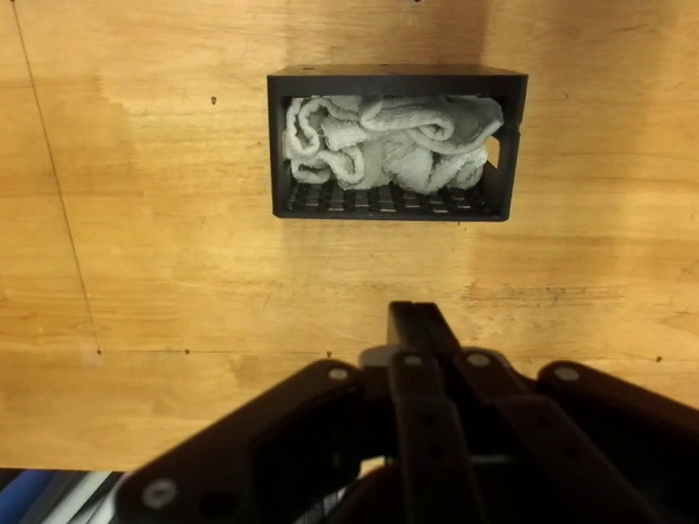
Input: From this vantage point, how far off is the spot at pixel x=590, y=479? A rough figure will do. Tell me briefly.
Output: The spot at pixel x=590, y=479 is at a depth of 8 centimetres.
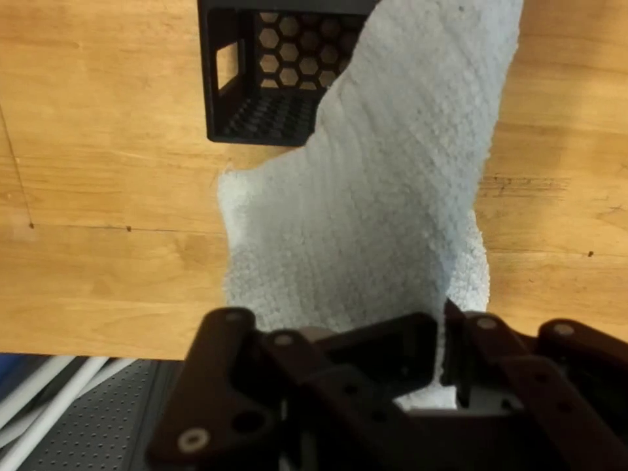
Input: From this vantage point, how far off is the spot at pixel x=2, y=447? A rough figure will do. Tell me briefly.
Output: The spot at pixel x=2, y=447 is at a depth of 94 centimetres.
